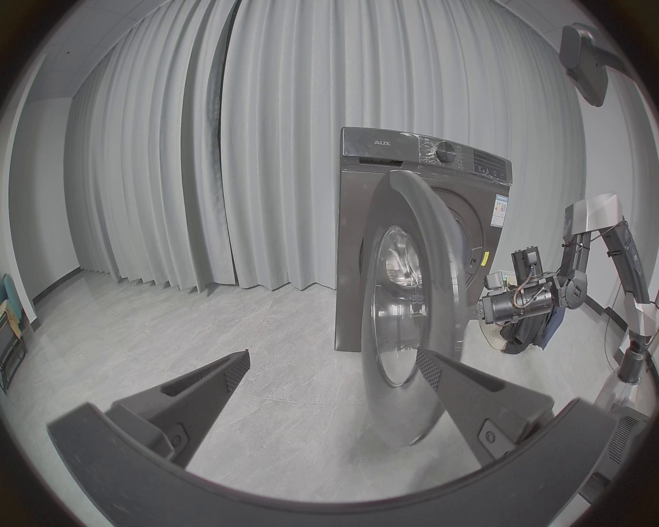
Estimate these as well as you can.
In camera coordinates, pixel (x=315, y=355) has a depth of 0.723 metres.
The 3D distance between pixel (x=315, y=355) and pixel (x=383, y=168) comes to 0.746 metres.
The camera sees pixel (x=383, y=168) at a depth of 0.436 metres.
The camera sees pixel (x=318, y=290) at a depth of 1.213 metres.
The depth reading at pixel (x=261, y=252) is 1.088 metres.
